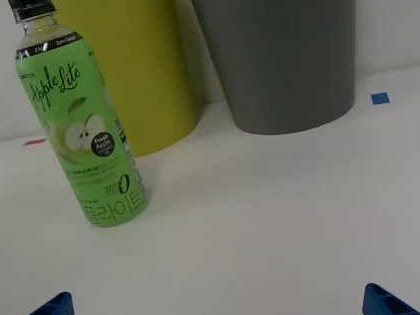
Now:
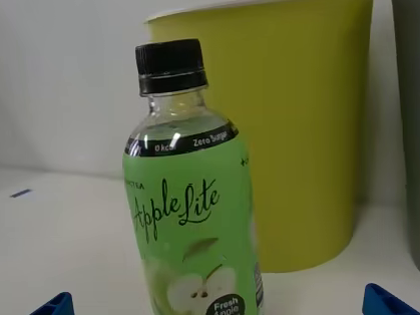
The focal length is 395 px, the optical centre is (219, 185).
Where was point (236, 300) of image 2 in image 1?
[107, 136]
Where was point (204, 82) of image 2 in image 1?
[54, 9]
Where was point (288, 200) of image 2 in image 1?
[140, 99]
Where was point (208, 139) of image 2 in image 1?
[65, 40]
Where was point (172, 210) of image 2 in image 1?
[54, 84]
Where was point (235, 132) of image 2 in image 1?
[80, 36]
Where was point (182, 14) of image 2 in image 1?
out of view
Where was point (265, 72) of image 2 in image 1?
[98, 9]
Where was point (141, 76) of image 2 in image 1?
[14, 10]
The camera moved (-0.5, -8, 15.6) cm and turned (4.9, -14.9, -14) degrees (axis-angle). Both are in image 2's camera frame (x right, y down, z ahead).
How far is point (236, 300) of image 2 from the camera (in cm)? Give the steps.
Match in image 1: (107, 136)
Lens distortion: small
Without the rotation = (107, 136) rotated by (-4.9, 14.9, 14) degrees = (222, 159)
Parallax in y = 159 − 300 = -141 px
Pixels from centre = 159 − 185 = -26 px
Depth = (focal length × move down − pixels from centre × move ahead) ÷ parallax = (395 × (-8) − (-26) × 15.6) ÷ (-141) = (-3160 − (-405.6)) ÷ (-141) = -2754.4 ÷ (-141) = 19.5 cm
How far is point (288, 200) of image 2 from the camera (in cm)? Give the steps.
Match in image 1: (140, 99)
Lens distortion: small
Without the rotation = (140, 99) rotated by (-4.9, 14.9, 14) degrees = (262, 131)
Parallax in y = 131 − 200 = -69 px
Pixels from centre = 131 − 185 = -54 px
Depth = (focal length × move down − pixels from centre × move ahead) ÷ parallax = (395 × (-8) − (-54) × 15.6) ÷ (-69) = (-3160 − (-842.4)) ÷ (-69) = -2317.6 ÷ (-69) = 33.6 cm
